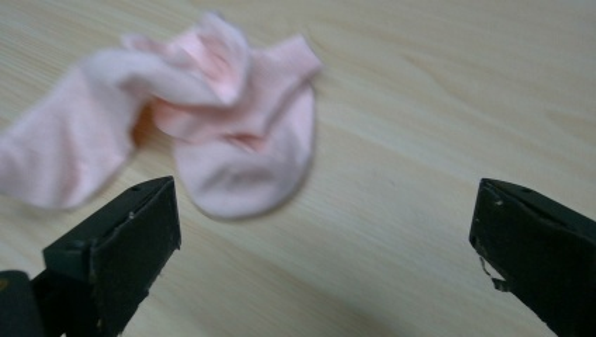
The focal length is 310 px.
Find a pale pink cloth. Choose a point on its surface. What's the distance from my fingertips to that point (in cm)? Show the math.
Where the fingertips would meet: pixel (321, 186), depth ~ 11.2 cm
Pale pink cloth: pixel (227, 91), depth ~ 15.9 cm
Forward = object depth - fingertip depth = 15.9 - 11.2 = 4.7 cm
Right of the fingertips ~ -4.6 cm
Down from the fingertips ~ -4.6 cm
Straight-line distance = sqrt(forward**2 + right**2 + down**2) = sqrt(4.7**2 + (-4.6)**2 + (-4.6)**2) = 8.0 cm
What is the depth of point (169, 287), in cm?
13.4
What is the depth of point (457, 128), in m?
0.170
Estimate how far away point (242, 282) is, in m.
0.134
